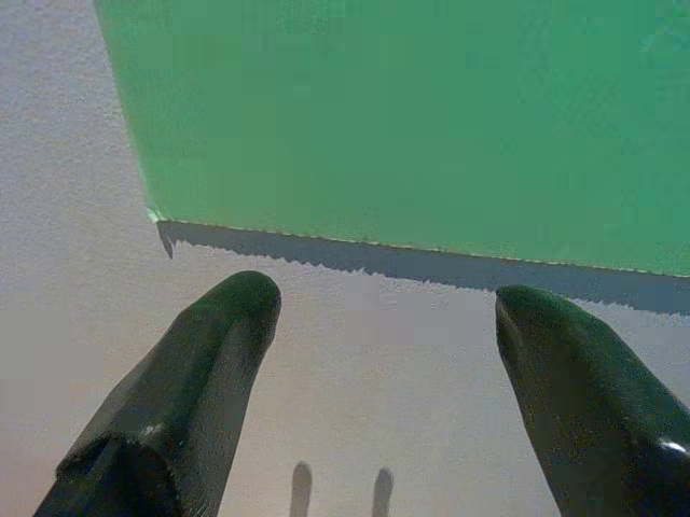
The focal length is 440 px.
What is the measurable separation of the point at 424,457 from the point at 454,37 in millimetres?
296

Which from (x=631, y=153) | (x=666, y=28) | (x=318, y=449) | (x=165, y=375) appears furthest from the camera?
(x=318, y=449)

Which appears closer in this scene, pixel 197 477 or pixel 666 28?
pixel 197 477

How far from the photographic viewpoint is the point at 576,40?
0.144 m

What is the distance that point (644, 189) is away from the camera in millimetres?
179

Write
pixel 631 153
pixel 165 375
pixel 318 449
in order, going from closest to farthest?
1. pixel 165 375
2. pixel 631 153
3. pixel 318 449

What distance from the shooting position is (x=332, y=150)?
0.175 m

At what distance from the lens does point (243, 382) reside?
84mm

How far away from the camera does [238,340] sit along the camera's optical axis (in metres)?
0.078

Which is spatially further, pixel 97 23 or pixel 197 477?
pixel 97 23

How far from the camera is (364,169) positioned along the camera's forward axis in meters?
0.180

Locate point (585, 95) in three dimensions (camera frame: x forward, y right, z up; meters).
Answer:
(0.156, 0.086, 0.059)

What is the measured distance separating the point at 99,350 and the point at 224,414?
0.256 m

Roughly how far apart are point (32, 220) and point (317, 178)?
0.148 meters

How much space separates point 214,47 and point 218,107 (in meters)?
0.022

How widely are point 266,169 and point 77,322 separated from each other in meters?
0.175

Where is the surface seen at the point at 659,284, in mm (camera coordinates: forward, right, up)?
(218, 158, -13)

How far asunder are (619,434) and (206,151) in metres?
0.168

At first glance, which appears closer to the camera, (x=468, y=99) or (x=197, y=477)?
(x=197, y=477)

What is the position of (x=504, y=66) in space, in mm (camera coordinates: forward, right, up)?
(151, 55, 67)

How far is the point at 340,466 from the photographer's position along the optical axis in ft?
1.141

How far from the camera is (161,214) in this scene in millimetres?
207

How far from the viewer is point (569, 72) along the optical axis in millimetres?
151
